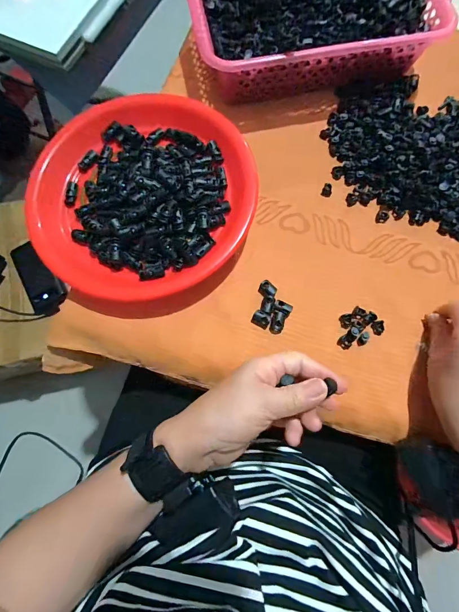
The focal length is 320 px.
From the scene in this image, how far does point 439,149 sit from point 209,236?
29.8 cm

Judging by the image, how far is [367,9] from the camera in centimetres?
39.8

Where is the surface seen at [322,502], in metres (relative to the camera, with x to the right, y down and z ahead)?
(0.094, 0.199, 0.328)

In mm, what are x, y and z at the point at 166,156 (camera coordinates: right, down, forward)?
(-75, -178, 386)

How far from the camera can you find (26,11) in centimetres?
47.7

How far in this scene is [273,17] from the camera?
0.409 metres

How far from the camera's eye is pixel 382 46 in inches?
15.28

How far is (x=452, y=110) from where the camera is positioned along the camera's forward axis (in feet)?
1.399

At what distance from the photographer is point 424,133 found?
15.70 inches

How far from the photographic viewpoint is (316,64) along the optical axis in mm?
394

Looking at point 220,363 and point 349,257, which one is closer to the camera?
point 220,363

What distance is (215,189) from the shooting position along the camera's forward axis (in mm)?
374

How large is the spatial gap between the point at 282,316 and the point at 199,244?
12.1cm

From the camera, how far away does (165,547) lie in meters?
0.275

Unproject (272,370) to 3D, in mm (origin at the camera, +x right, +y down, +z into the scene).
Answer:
(37, 56, 280)

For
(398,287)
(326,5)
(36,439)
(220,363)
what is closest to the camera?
(220,363)

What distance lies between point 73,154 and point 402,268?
1.373 ft

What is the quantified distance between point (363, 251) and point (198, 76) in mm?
337

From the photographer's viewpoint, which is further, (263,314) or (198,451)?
(263,314)

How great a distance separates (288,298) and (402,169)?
0.699 feet

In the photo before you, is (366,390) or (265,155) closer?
(366,390)

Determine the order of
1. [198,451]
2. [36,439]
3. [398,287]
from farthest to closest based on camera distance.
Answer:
[36,439]
[398,287]
[198,451]

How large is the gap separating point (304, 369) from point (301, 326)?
0.265ft
